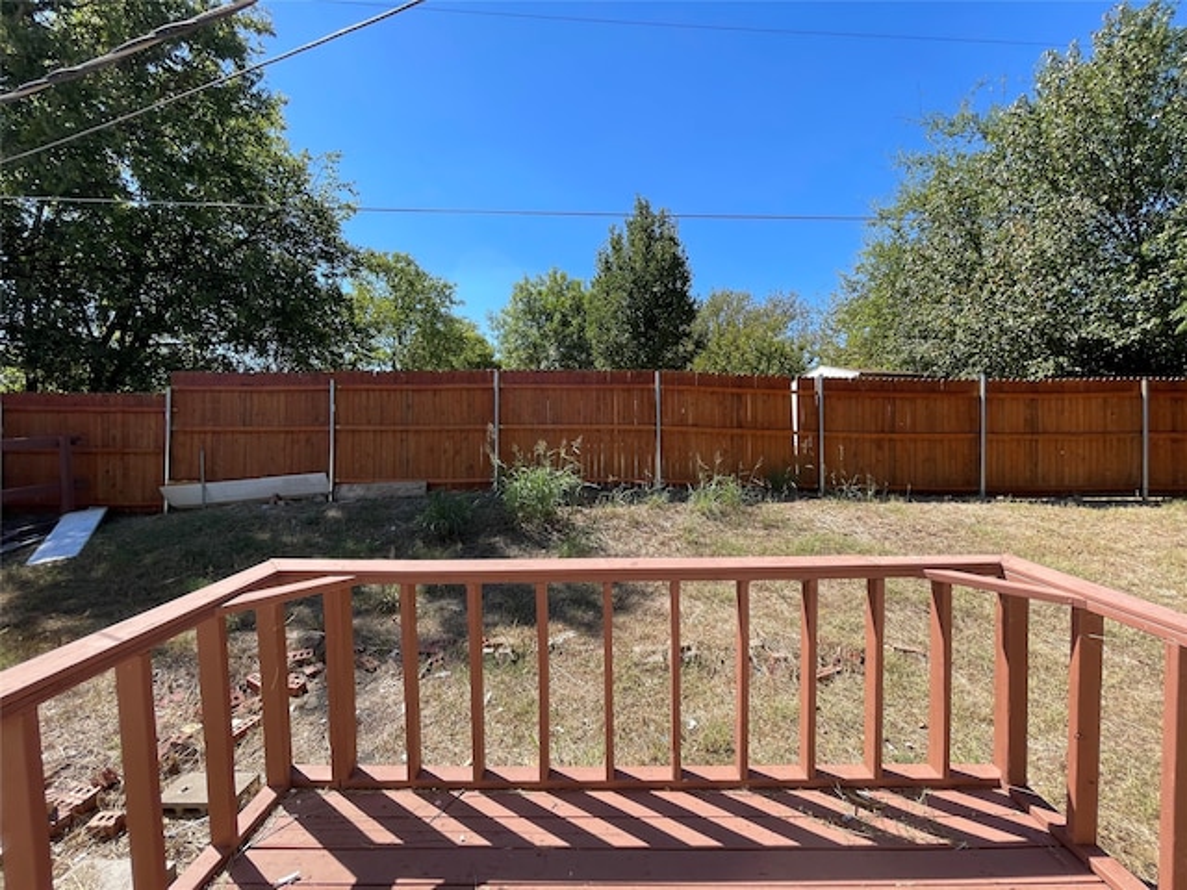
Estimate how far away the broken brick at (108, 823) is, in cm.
202.0
